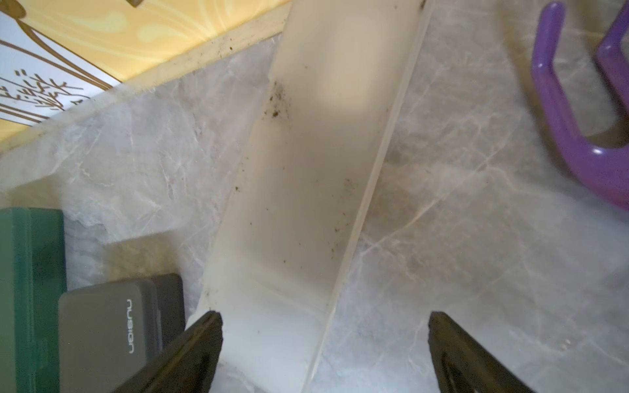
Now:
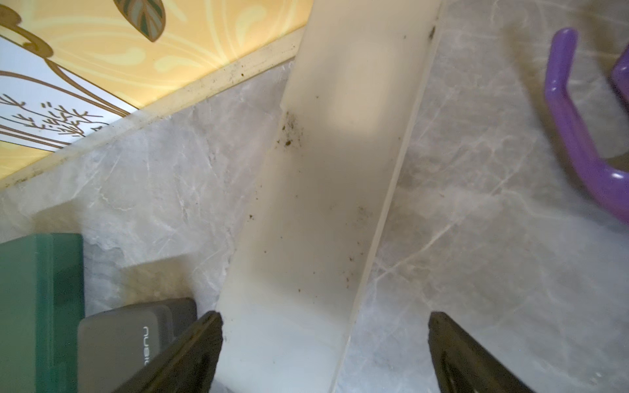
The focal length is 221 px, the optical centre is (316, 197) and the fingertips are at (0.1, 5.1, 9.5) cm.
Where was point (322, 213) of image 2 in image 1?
[308, 185]
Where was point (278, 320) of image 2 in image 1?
[263, 292]
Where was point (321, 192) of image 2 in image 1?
[308, 164]
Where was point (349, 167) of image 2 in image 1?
[336, 140]
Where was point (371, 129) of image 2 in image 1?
[359, 103]
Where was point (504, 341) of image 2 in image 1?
[483, 312]
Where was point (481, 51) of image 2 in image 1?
[472, 28]
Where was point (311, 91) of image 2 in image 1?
[299, 62]
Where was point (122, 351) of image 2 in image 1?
[105, 324]
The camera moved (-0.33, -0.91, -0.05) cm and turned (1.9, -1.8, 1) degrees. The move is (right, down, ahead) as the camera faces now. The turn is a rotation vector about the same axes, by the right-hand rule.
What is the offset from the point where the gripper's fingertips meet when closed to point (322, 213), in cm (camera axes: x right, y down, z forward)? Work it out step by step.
Same point in image 1: (308, 185)
Lens distortion: small, but non-square pixels can throw off triangulation
Estimated depth: about 11.4 cm
Right of the camera = (x - centre x) * depth / focal length = (322 - 316) * 11.4 / 221 = 0.3 cm
Down from the camera = (y - centre y) * depth / focal length = (213 - 197) * 11.4 / 221 = 0.8 cm
From the fingertips = (right, down, depth) - fingertips = (0.3, 0.8, 11.4) - (0.1, 5.1, 9.5) = (0.2, -4.3, 1.9) cm
Between the fingers? no
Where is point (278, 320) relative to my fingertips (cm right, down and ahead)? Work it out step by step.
Same point in image 1: (263, 292)
Lens distortion: small, but non-square pixels can throw off triangulation
Estimated depth: about 11.3 cm
Right of the camera: about -2.0 cm
Down from the camera: about 5.9 cm
From the fingertips = (right, down, depth) - fingertips = (-2.0, 5.9, 11.3) - (0.1, 5.1, 9.5) = (-2.1, 0.8, 1.8) cm
Between the fingers? maybe
